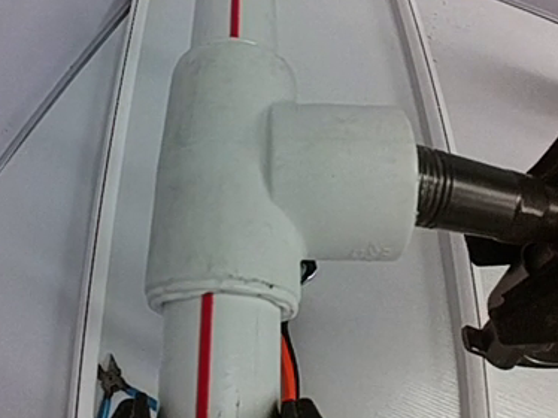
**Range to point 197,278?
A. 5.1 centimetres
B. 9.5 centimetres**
B. 9.5 centimetres

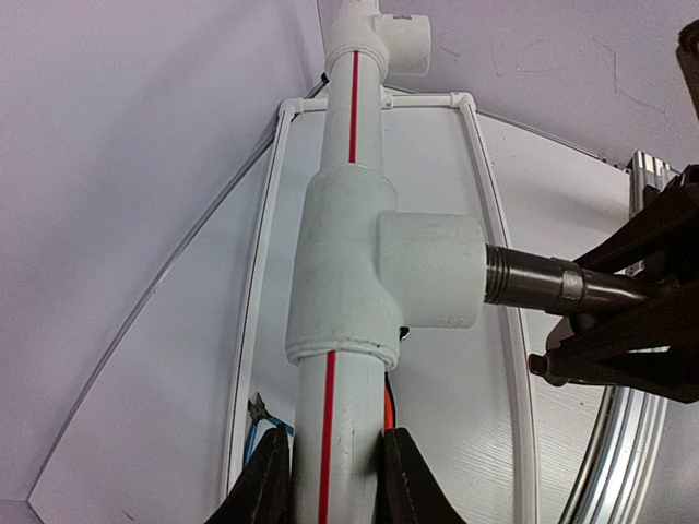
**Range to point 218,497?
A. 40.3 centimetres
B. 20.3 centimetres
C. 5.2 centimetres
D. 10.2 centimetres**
A. 40.3 centimetres

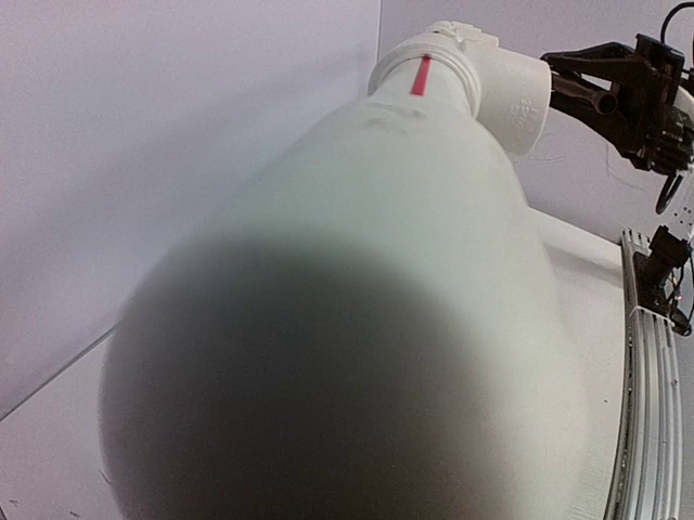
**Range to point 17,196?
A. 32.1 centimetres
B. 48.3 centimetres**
A. 32.1 centimetres

